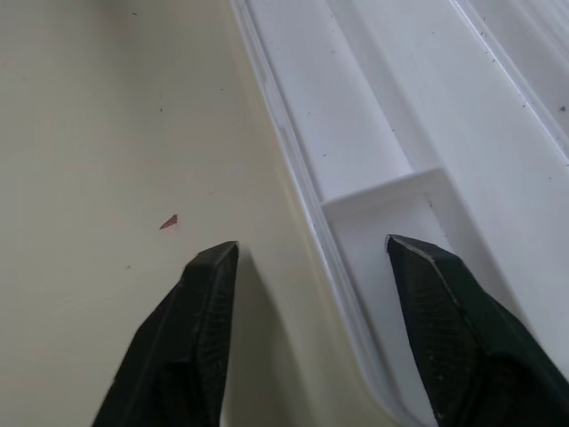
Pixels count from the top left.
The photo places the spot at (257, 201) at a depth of 0.111m.
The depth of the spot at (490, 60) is 0.119m.
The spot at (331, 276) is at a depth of 0.101m.
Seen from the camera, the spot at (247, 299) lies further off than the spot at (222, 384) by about 0.022m.
